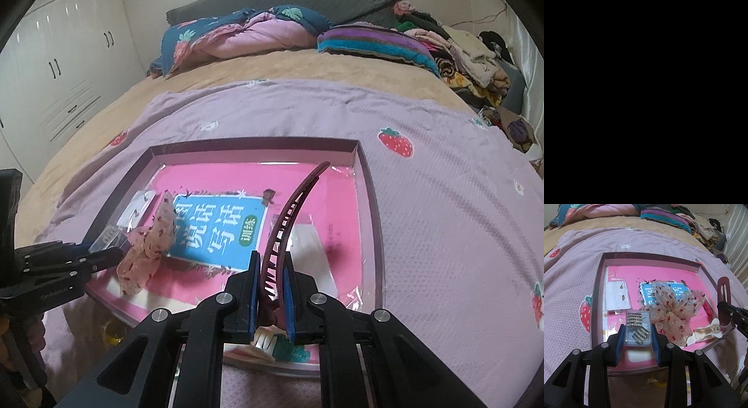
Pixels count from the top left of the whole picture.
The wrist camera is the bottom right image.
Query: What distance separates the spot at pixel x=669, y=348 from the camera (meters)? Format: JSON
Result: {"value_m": 0.07}
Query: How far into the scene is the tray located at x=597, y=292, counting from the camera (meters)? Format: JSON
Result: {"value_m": 0.14}
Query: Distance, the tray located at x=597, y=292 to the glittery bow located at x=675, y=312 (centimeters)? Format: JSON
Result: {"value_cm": 13}
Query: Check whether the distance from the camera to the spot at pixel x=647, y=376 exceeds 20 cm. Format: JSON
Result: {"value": false}
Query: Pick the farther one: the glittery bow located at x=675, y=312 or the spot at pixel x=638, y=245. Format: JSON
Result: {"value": "spot at pixel x=638, y=245"}
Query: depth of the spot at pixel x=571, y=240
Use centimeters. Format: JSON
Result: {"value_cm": 22}
